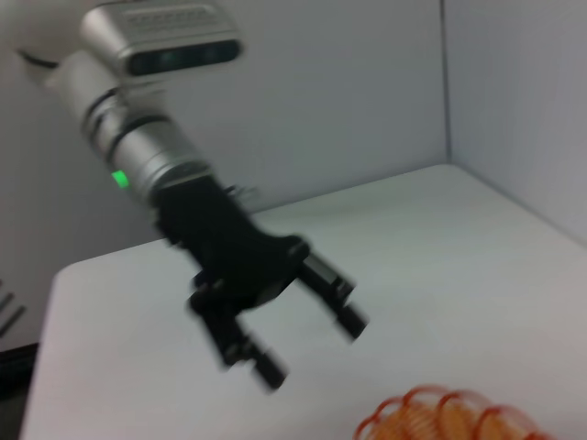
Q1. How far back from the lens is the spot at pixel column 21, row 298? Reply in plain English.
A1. The spot at pixel column 21, row 298 appears at a camera distance of 33.2 in.

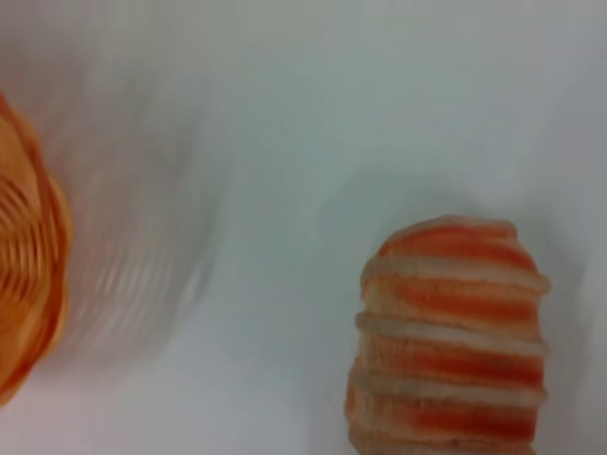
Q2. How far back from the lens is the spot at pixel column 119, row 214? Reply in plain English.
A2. The spot at pixel column 119, row 214 appears at a camera distance of 9.3 in.

